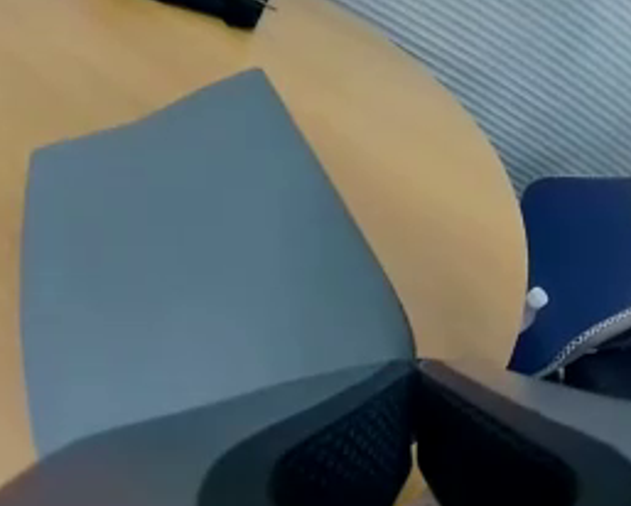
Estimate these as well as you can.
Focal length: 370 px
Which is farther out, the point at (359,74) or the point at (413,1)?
The point at (413,1)
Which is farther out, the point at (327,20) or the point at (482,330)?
The point at (327,20)
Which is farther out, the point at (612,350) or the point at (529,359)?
The point at (612,350)
